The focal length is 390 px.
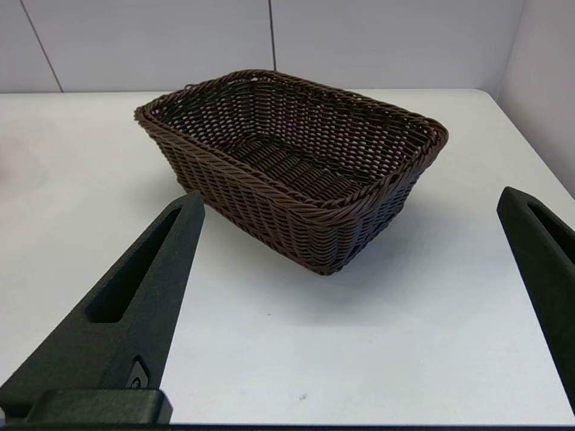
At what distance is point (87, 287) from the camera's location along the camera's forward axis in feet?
1.219

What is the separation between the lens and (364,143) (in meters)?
0.440

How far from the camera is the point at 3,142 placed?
622 millimetres

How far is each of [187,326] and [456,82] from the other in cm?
61.1

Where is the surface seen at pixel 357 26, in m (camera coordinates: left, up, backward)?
(-0.117, 0.311, -0.628)

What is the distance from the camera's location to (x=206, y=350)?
30.8 centimetres

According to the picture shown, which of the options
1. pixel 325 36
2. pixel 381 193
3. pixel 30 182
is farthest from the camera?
pixel 325 36

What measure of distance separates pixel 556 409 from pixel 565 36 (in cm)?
47.0

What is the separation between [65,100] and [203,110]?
0.399 m

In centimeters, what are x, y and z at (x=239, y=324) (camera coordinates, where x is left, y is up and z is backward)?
(3.9, -9.1, -32.4)

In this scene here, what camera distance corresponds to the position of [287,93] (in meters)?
0.494

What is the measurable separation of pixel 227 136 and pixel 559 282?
48.0 centimetres

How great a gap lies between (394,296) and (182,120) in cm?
32.1

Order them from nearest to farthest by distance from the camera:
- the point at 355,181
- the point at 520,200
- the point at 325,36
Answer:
the point at 520,200 < the point at 355,181 < the point at 325,36

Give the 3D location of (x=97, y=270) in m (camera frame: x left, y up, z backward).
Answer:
(0.183, -0.054, -0.387)

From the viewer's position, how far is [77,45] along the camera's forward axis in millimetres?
704

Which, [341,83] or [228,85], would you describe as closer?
[228,85]

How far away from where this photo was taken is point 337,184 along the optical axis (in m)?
0.458

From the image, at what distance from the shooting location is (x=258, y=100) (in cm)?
53.4

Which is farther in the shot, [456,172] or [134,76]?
[134,76]

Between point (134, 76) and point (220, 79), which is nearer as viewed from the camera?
point (220, 79)

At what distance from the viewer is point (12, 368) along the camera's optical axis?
31.1cm

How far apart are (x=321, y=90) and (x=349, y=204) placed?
209mm
